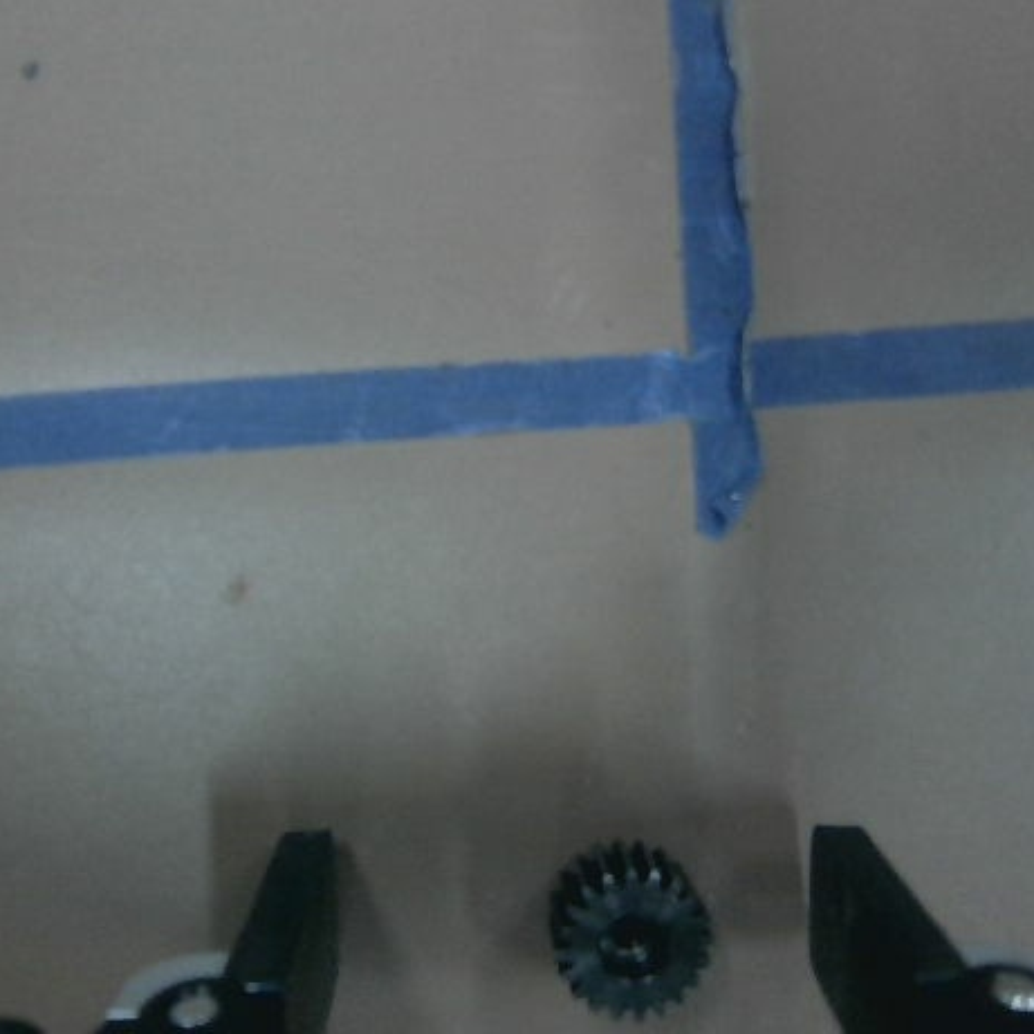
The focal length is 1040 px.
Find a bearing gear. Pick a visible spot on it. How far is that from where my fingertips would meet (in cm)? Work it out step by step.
Where the fingertips would meet: pixel (568, 872), depth ≈ 16.0 cm
Bearing gear: pixel (629, 929), depth ≈ 14.7 cm
Forward = object depth - fingertip depth = 14.7 - 16.0 = -1.3 cm
Right of the fingertips ≈ 0.7 cm
Down from the fingertips ≈ 0.3 cm
Distance = sqrt(forward^2 + right^2 + down^2) = sqrt((-1.3)^2 + 0.7^2 + 0.3^2) = 1.5 cm
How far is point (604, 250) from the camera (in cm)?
14.7
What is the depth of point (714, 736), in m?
0.153
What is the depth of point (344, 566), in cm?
14.8
